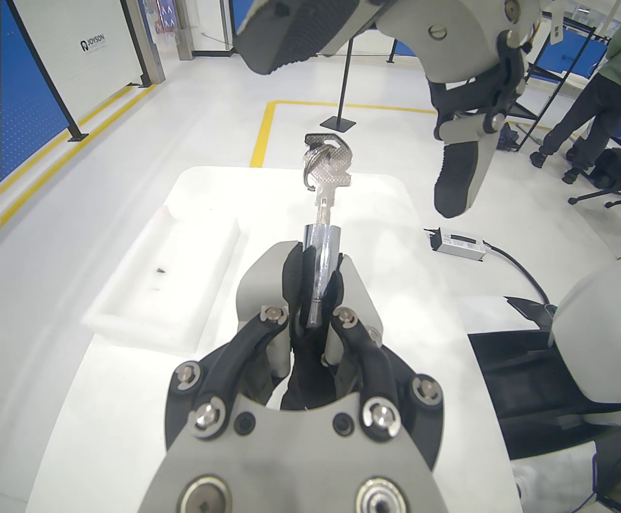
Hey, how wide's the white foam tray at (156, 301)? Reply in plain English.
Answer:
Somewhere near 16.7 cm.
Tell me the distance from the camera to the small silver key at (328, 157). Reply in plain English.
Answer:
It's roughly 12.1 cm from the lens.
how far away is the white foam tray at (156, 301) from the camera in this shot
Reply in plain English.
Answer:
37.2 cm, roughly.
